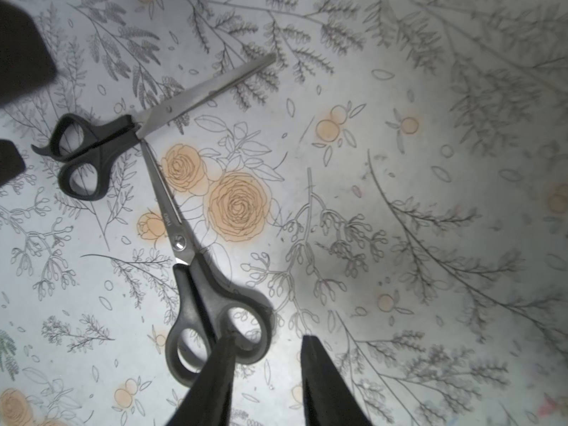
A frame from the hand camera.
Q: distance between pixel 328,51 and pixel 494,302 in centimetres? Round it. approximately 15cm
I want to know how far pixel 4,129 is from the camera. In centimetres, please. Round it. approximately 15cm
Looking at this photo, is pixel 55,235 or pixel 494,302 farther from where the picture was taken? pixel 55,235
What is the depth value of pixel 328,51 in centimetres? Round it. approximately 13cm
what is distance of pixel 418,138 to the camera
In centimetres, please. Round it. approximately 13cm
